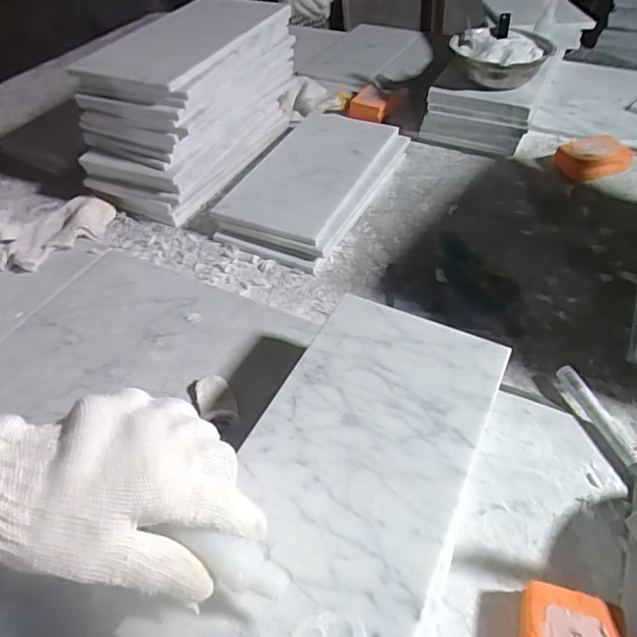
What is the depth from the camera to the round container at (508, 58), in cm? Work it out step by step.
Edges: (449, 47), (555, 50)
Actual size across the view ~ 16.6 cm
Apparent size = sqrt((555 - 449)**2 + (50 - 47)**2) = 106 px
Focal length ~ 490 px
Depth = focal length * actual size / apparent size = 490 * 16.6 / 106 = 76.7 cm
